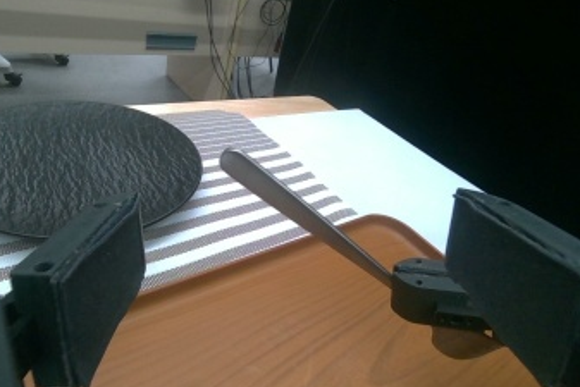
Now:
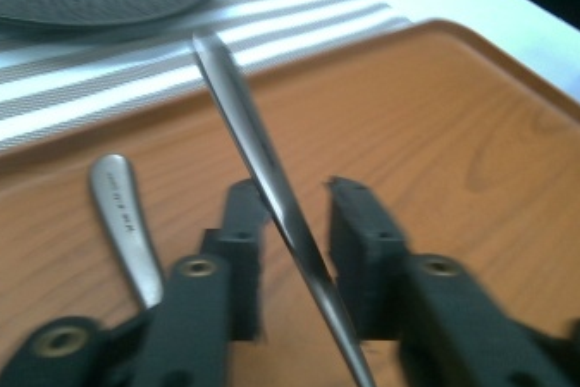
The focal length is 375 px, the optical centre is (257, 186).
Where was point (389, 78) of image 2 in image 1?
[320, 270]
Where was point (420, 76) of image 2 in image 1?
[350, 268]
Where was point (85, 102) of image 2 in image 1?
hidden
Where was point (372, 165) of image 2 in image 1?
[283, 358]
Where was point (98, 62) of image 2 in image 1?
hidden
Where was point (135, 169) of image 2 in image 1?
hidden
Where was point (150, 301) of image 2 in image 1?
out of view
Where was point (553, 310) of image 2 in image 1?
out of view
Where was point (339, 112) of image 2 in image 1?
[266, 305]
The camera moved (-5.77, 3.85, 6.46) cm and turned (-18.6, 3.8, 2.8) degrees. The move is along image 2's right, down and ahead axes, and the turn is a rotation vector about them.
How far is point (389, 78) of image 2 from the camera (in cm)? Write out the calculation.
In image 1: (320, 270)
Lens distortion: small
With the camera's turn undone = (320, 270) rotated by (18.6, -3.8, -2.8) degrees = (295, 144)
Disparity in x = 295 - 389 = -94 px
Pixels from centre = 295 - 257 = 38 px
Depth = (focal length × move right - pixels from centre × move ahead) / disparity = (375 × (-5.77) - 38 × 6.46) / (-94) = (-2163.75 - 245.48) / (-94) = -2409.23 / (-94) = 25.6 cm
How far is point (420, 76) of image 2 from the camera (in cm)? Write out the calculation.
In image 1: (350, 268)
Lens distortion: small
With the camera's turn undone = (350, 268) rotated by (18.6, -3.8, -2.8) degrees = (323, 141)
Disparity in x = 323 - 420 = -97 px
Pixels from centre = 323 - 257 = 66 px
Depth = (focal length × move right - pixels from centre × move ahead) / disparity = (375 × (-5.77) - 66 × 6.46) / (-97) = (-2163.75 - 426.36) / (-97) = -2590.11 / (-97) = 26.7 cm
